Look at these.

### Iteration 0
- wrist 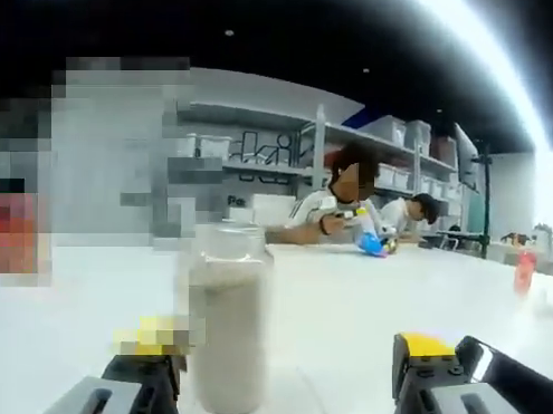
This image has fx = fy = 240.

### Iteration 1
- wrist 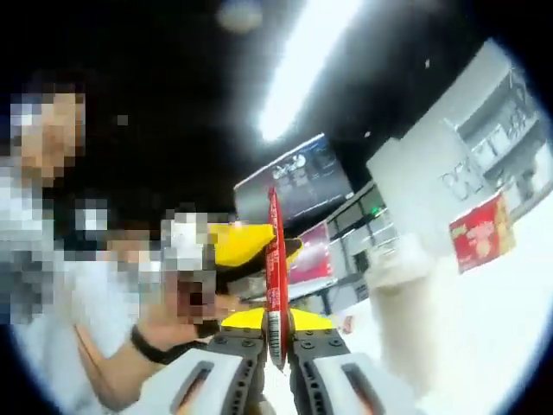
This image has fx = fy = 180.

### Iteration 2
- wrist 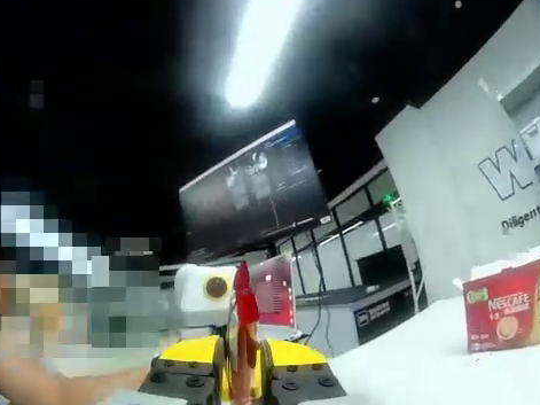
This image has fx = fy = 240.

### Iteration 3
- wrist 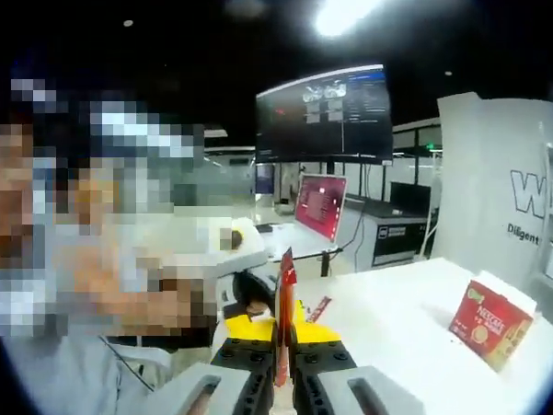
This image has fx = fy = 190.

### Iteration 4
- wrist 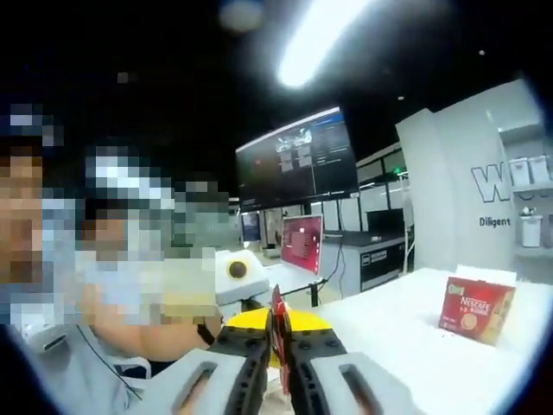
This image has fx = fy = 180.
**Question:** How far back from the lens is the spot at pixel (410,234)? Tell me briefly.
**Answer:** Approximately 2.10m.

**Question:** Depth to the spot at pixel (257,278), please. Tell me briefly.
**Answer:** It's 0.24m away.

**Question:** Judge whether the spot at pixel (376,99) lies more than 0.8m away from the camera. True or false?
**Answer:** True.

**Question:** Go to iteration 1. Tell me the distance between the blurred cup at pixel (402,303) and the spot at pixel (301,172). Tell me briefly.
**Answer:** Around 0.77m.

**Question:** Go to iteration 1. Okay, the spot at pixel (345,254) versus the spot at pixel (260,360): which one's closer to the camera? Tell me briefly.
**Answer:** The spot at pixel (260,360) sits closer.

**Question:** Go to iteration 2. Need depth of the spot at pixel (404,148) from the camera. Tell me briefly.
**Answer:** 2.53m, roughly.

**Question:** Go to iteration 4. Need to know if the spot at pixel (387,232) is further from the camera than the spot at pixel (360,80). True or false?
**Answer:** True.

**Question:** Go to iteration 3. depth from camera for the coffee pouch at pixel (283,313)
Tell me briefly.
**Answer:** It's roughly 0.09m from the lens.

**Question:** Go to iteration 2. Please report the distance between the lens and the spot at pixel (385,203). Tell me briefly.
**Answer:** Estimated at 3.68m.

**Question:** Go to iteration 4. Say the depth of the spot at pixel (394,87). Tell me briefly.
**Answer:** Somewhere near 1.43m.

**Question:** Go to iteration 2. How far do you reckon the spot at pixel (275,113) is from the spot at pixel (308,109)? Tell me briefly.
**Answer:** My estimate is 0.37m.

